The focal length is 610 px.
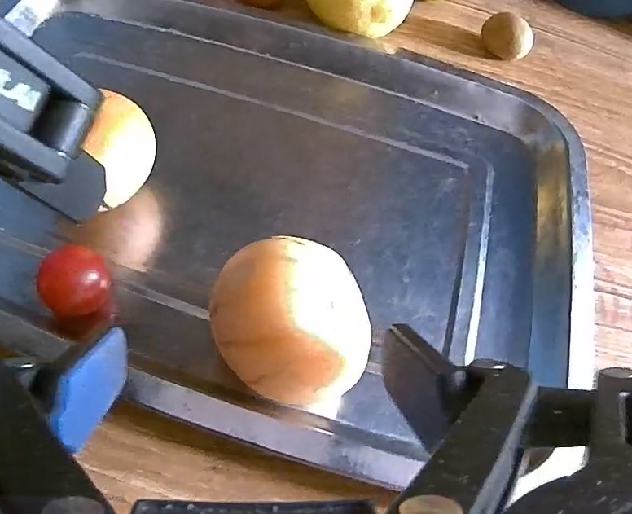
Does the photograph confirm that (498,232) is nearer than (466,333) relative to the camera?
No

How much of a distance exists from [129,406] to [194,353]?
2.9 centimetres

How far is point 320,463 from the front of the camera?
17.3 centimetres

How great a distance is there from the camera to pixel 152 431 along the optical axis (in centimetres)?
18.3

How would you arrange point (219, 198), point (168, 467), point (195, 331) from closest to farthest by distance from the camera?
point (168, 467) < point (195, 331) < point (219, 198)

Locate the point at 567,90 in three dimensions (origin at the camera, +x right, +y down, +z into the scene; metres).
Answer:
(0.145, -0.091, 0.316)

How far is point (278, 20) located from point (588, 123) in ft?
0.573

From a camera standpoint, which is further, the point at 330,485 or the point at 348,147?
the point at 348,147

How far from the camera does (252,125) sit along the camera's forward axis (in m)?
0.263

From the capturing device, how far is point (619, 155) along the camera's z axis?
29.1 centimetres

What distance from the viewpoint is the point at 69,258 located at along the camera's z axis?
19.1cm

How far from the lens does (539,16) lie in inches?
14.01

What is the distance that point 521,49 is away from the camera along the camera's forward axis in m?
0.307

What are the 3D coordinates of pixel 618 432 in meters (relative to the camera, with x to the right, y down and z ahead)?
(0.043, 0.025, 0.076)

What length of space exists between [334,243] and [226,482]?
101 millimetres

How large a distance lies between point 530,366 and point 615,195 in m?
0.111

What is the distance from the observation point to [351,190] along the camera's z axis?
25.2cm
